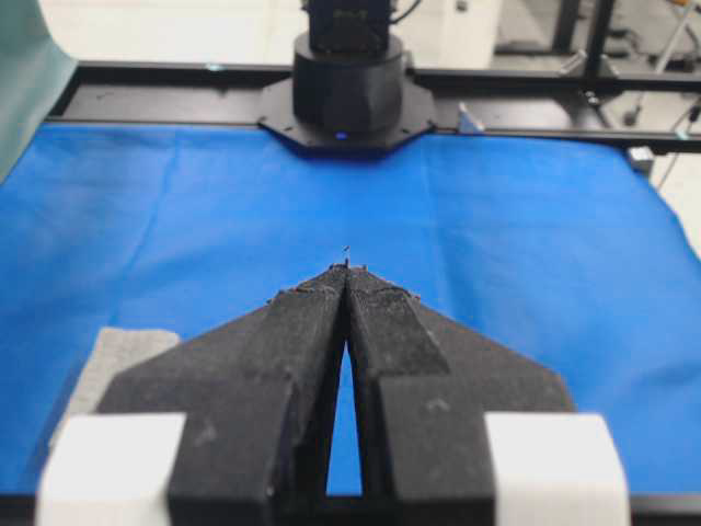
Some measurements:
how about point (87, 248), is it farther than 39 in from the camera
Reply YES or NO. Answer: NO
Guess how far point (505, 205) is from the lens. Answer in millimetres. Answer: 679
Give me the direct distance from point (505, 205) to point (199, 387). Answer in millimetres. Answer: 619
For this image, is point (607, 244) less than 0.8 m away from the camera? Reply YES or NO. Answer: YES
